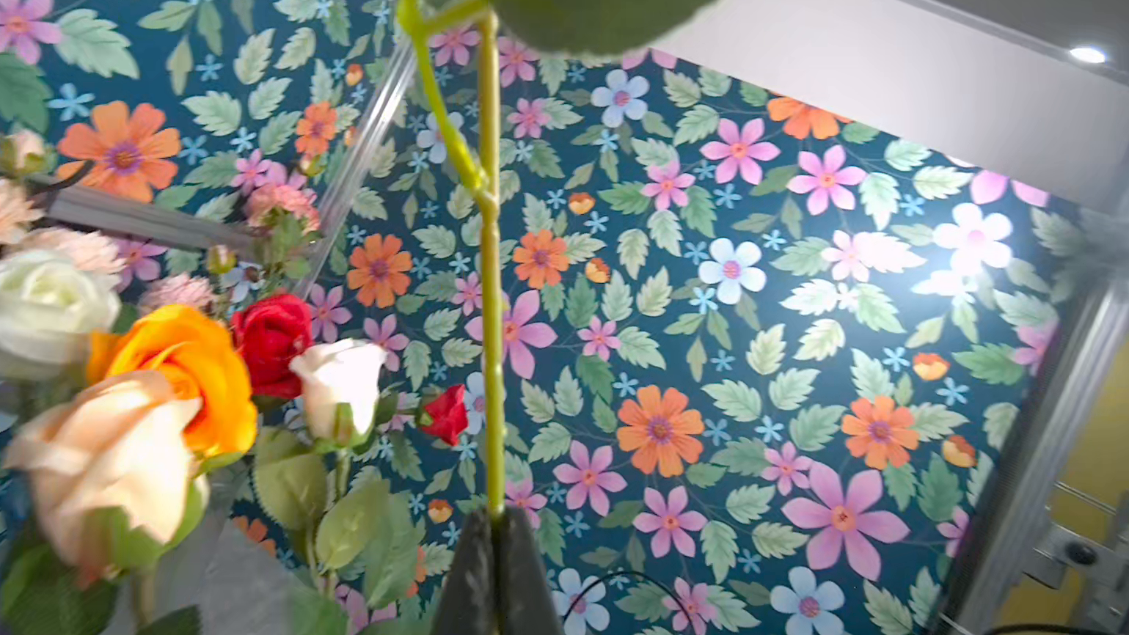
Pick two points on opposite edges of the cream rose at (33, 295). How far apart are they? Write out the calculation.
Physical span ≈ 5.5 cm
Edge pixels: (15, 254), (64, 367)
Apparent span = √((64 - 15)² + (367 - 254)²) = 123 px
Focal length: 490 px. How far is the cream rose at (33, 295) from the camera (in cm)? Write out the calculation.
Distance from the camera = focal length × physical span / apparent span = 490 × 5.5 / 123 = 21.9 cm
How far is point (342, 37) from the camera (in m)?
0.73
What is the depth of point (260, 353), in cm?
27.8
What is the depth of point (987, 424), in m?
0.63
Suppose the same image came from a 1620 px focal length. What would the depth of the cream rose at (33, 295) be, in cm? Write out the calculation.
Distance from the camera = focal length × physical span / apparent span = 1620 × 5.5 / 123 = 72.4 cm
